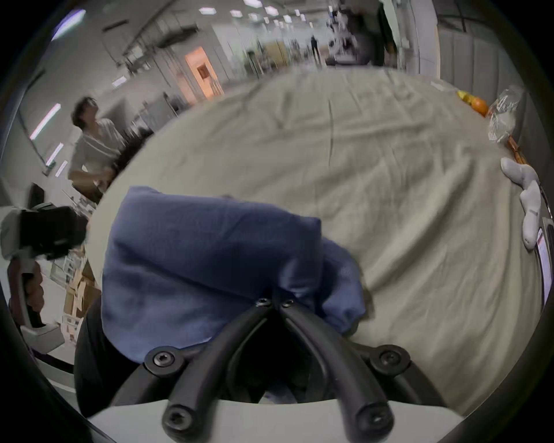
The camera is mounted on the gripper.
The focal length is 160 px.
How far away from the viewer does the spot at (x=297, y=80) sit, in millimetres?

Roughly 283 mm from the viewpoint.

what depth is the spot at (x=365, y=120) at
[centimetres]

16 cm or so.

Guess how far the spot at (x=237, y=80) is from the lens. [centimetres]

Roughly 294 cm.

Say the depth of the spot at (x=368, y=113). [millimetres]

The depth is 169 mm.

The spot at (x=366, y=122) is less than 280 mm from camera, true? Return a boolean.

True

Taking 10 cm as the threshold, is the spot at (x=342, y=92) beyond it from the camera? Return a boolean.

True

